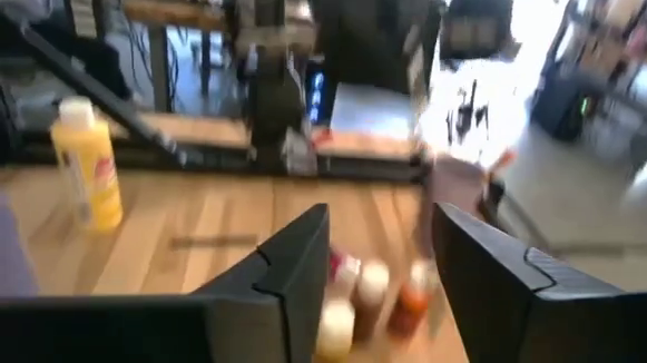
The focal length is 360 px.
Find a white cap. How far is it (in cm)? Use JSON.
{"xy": [75, 106], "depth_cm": 37.4}
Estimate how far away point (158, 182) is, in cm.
54.2
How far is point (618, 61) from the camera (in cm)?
314.8
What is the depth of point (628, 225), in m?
2.284
